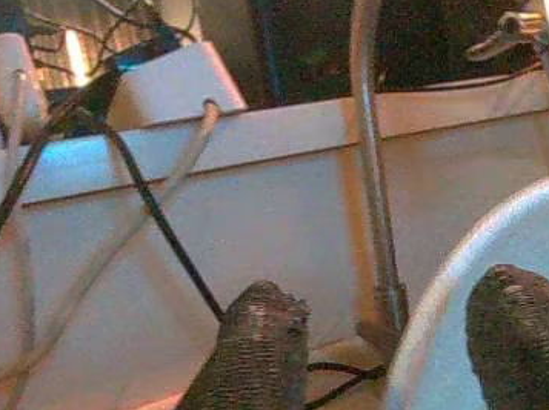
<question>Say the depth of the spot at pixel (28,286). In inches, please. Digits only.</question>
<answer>16.7</answer>
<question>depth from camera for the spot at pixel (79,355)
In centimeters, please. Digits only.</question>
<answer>44.2</answer>
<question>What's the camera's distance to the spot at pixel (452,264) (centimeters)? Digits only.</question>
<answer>13.4</answer>
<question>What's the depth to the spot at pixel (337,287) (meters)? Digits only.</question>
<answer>0.506</answer>
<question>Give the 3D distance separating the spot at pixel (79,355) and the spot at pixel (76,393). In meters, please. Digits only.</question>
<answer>0.028</answer>
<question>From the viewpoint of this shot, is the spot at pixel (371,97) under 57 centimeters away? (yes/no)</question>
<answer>yes</answer>
